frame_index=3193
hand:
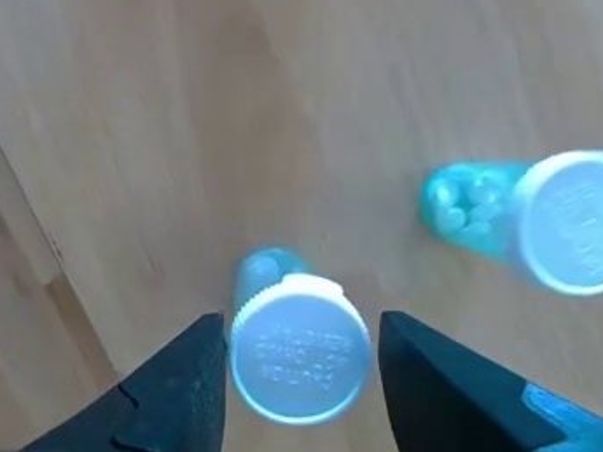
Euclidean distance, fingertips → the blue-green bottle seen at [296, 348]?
0.007 meters.

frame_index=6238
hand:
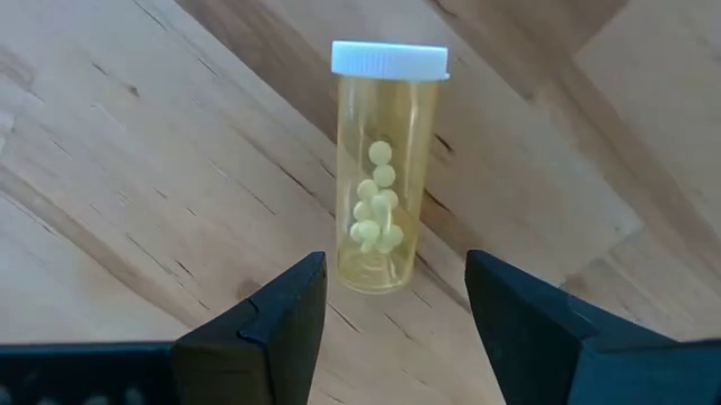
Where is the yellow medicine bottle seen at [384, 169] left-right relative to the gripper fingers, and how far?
Left 0.006 meters.

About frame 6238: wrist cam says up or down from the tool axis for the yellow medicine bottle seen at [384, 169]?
Up.

